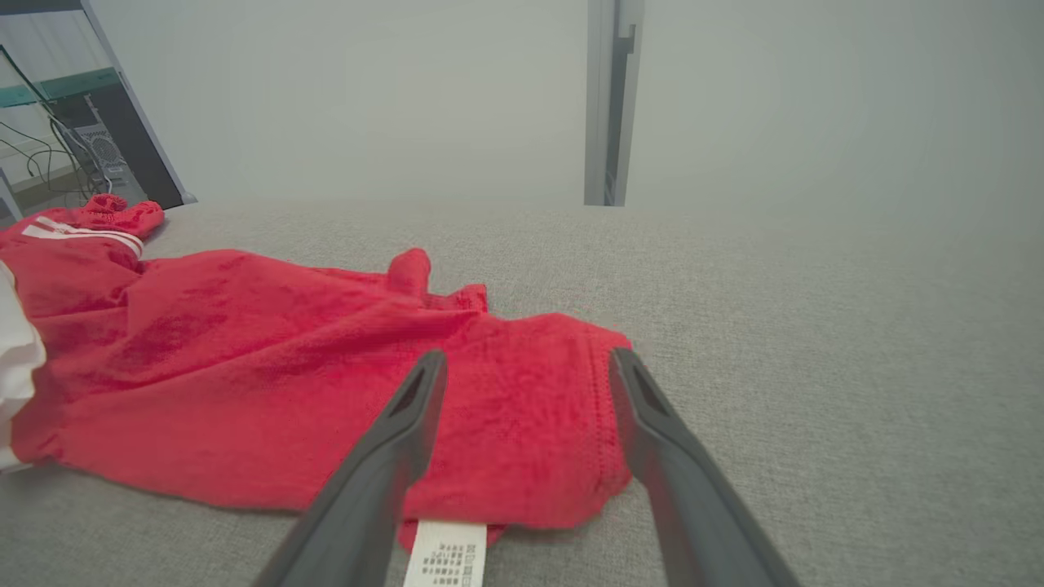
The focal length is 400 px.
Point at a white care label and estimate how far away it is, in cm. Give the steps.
Position in the image: (447, 559)
Edges: (412, 553), (484, 557)
Size in pixels = √((484 − 412)² + (557 − 553)²) = 72 px
Physical size ≈ 2.5 cm
Depth = focal length × physical size / size in pixels = 400 × 2.5 / 72 = 13.9 cm
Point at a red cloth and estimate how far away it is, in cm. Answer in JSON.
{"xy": [233, 355], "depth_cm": 20.2}
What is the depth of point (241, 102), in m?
0.75
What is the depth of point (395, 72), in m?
0.64
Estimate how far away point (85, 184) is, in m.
1.22
